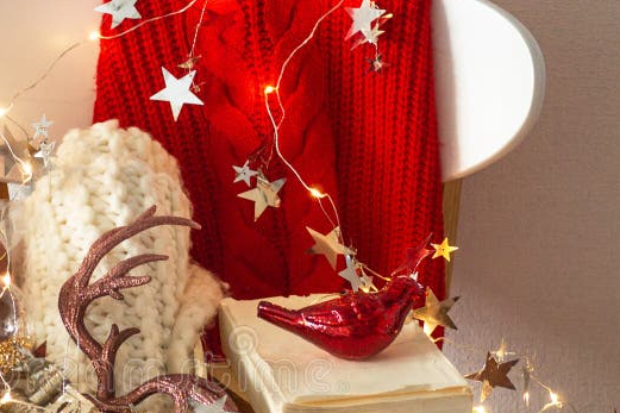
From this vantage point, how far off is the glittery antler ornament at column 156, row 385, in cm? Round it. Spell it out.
Ninety-six centimetres
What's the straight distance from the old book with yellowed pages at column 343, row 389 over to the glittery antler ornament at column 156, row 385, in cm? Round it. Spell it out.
Twelve centimetres
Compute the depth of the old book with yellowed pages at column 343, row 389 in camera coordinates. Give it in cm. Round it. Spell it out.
Ninety-six centimetres
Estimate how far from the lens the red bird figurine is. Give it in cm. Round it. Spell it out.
Ninety-nine centimetres
